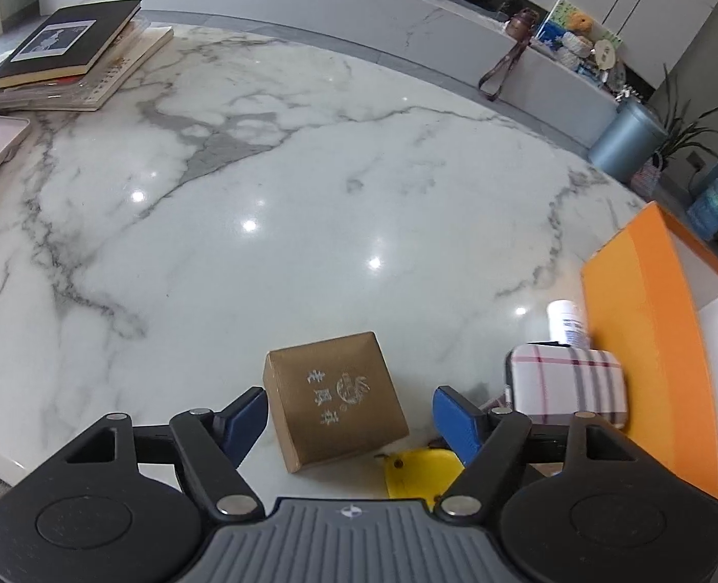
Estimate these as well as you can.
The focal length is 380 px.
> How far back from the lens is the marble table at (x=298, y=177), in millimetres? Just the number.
299
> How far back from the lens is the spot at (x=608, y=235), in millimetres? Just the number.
410
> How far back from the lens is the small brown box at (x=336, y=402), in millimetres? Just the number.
168
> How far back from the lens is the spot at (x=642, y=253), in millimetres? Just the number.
262
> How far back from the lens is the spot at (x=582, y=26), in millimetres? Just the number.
1184
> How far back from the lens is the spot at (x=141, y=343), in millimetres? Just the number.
198
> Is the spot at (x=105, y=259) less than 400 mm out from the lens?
yes
